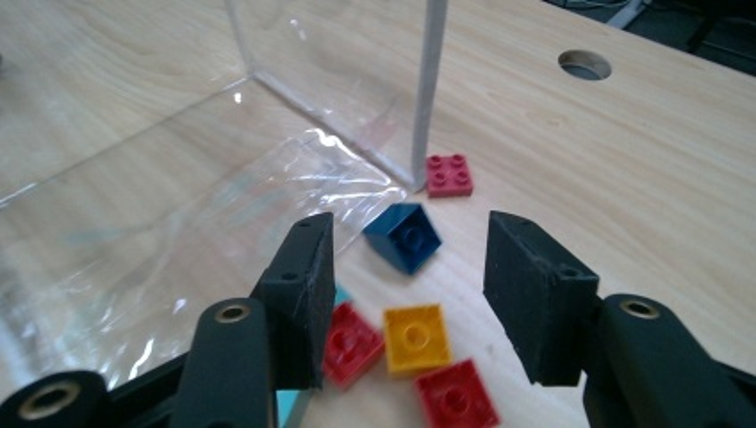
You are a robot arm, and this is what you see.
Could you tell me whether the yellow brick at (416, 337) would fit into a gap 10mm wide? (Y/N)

N

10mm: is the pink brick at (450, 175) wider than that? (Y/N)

Y

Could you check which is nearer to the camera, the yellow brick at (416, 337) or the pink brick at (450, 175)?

the yellow brick

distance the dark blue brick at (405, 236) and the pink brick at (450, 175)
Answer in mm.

72mm

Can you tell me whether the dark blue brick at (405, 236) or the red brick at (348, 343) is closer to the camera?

the red brick

